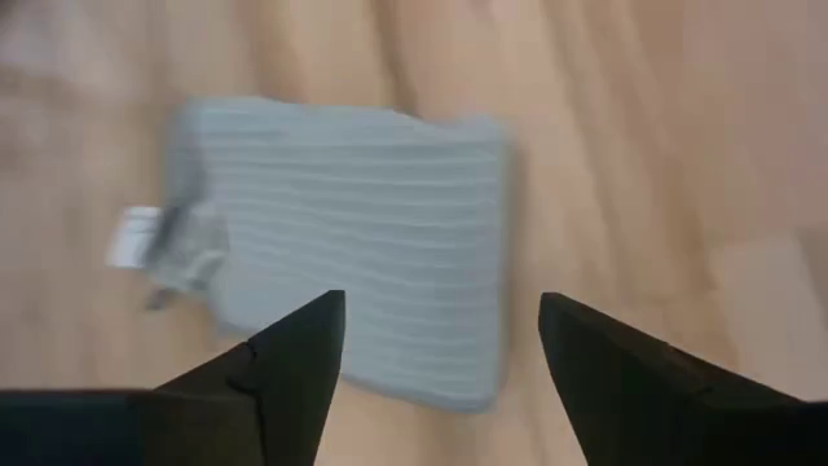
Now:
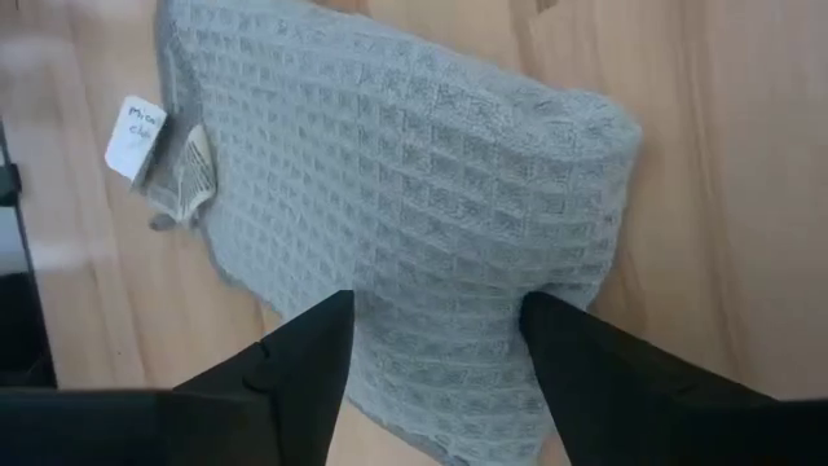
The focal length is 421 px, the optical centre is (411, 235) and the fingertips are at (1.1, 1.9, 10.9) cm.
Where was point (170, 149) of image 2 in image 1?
[174, 231]
